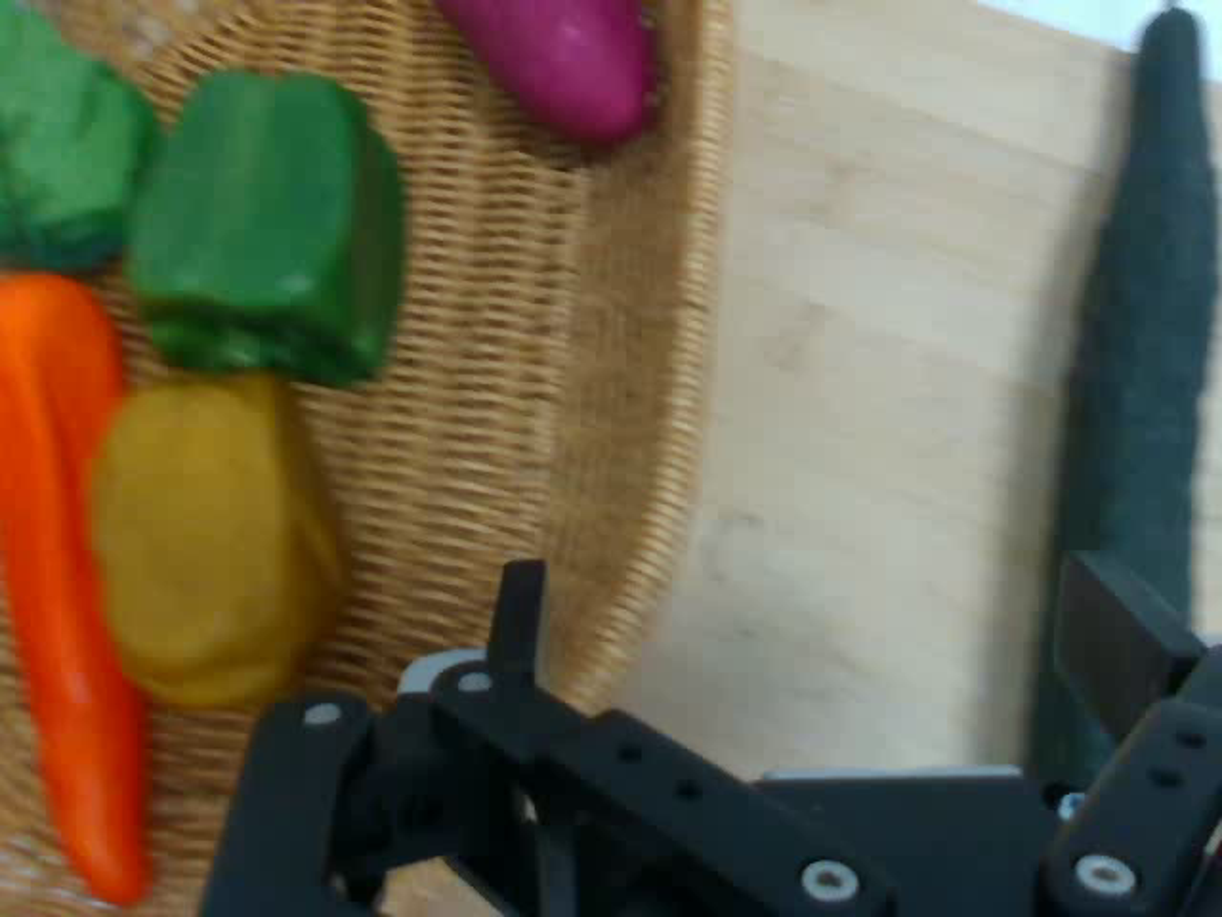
Query: If the right half of the photo were blacked out, could you still see the brownish-yellow potato?
Result: yes
Query: Turn this picture upside down. Is the orange carrot then on the right or left of the green pepper @ (x=264, y=266)?
Result: right
Query: If you convert top-origin pixel y to y-up coordinates using y' = height - y, which has the smaller y', the brownish-yellow potato or the orange carrot?
Result: the brownish-yellow potato
Query: Printing this photo line by line beginning at the top, would the orange carrot start printing earlier than the brownish-yellow potato?
Result: yes
Query: If this photo were rotated a quarter turn counterclockwise, would the green pepper @ (x=264, y=266) end up below or above the orange carrot?
Result: above
